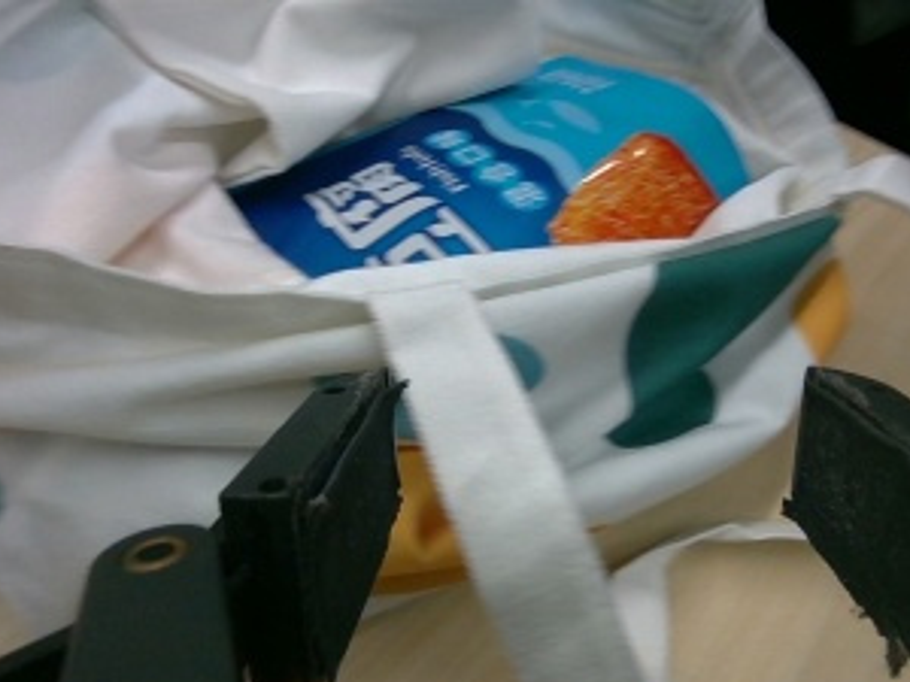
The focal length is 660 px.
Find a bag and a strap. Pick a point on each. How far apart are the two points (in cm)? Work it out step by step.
Bag: pixel (119, 337), depth ≈ 14.7 cm
Strap: pixel (535, 565), depth ≈ 12.5 cm
Offset across the image ≈ 10.4 cm
Depth offset = 14.7 − 12.5 = 2.2 cm
Distance = √(offset across the image² + depth offset²) = √(10.4² + 2.2²) = 10.6 cm
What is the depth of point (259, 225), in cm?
22.7
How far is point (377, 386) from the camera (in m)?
0.094
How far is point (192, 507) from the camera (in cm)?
15.4
